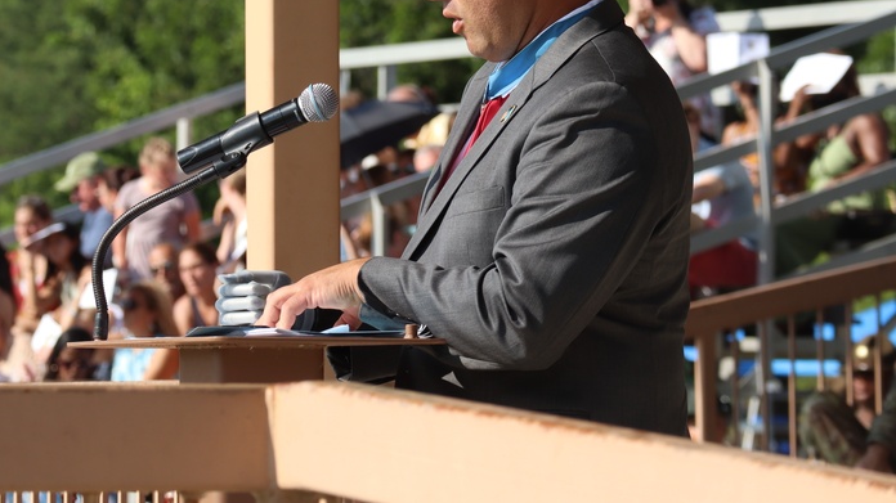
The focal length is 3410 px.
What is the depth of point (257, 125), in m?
5.009
